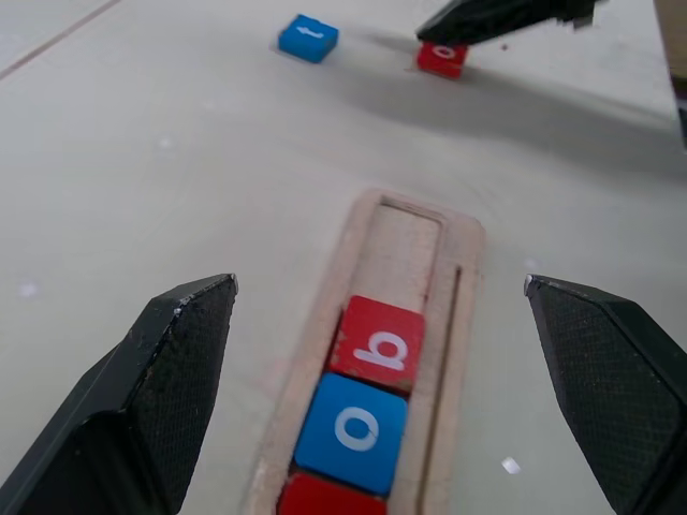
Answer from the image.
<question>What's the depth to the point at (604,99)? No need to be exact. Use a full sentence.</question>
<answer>Looking through the camera, the point at (604,99) is about 12 inches away.</answer>
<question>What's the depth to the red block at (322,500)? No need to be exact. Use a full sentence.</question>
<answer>Looking through the camera, the red block at (322,500) is about 5 inches away.</answer>
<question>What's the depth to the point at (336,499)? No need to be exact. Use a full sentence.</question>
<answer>Looking through the camera, the point at (336,499) is about 5 inches away.</answer>
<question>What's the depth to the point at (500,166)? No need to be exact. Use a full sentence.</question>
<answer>Looking through the camera, the point at (500,166) is about 9 inches away.</answer>
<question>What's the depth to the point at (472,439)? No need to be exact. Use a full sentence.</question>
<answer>Looking through the camera, the point at (472,439) is about 6 inches away.</answer>
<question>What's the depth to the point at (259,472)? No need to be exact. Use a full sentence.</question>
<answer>Looking through the camera, the point at (259,472) is about 5 inches away.</answer>
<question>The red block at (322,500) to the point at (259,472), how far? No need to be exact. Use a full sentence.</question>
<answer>The distance from the red block at (322,500) to the point at (259,472) is 1 inch.</answer>
